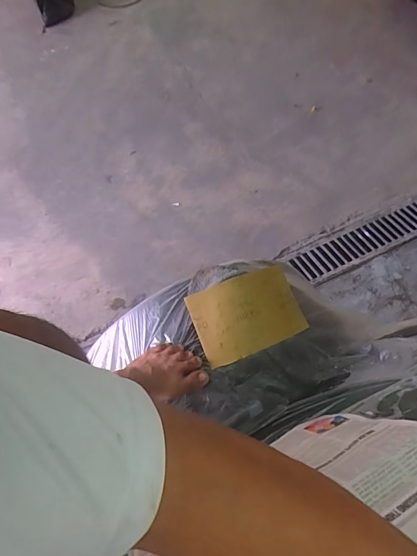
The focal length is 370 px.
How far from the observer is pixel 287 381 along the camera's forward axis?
694 millimetres

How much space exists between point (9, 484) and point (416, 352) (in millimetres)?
658

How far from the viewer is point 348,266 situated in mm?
2243

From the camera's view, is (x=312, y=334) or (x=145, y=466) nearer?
(x=145, y=466)

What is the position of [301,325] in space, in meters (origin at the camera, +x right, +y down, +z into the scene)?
(0.181, 0.093, 0.726)

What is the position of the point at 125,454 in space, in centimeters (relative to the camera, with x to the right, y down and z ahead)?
(-3.8, 8.0, 16.9)

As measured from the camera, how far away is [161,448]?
17.7 cm

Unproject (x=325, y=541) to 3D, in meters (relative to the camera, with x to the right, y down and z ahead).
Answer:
(0.057, 0.128, 0.181)

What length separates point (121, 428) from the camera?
0.174 meters

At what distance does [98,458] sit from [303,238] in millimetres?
2316

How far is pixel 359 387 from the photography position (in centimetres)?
62.2

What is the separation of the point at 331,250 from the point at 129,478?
2297 millimetres

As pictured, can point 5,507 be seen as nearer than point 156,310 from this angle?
Yes

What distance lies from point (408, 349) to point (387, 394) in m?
0.133

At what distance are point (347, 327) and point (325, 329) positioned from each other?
0.070 meters

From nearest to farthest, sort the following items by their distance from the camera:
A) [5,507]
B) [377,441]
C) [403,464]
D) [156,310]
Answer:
[5,507] < [403,464] < [377,441] < [156,310]

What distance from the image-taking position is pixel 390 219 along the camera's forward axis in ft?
7.948

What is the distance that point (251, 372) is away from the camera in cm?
67.7

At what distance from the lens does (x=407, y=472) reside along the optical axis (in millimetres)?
331

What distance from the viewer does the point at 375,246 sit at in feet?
7.741

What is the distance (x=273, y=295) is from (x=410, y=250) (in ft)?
6.276

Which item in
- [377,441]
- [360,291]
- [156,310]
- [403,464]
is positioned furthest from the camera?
[360,291]

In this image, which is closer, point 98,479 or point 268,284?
point 98,479
